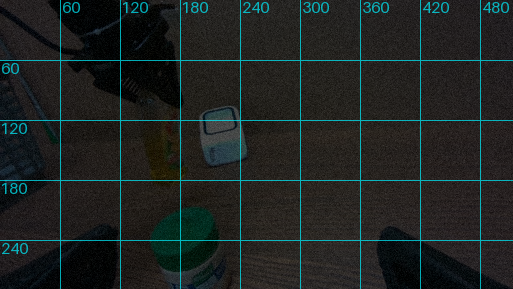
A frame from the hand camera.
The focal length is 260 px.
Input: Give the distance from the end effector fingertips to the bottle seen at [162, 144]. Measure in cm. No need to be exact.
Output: 28 cm.
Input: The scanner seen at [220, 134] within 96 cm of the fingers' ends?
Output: Yes.
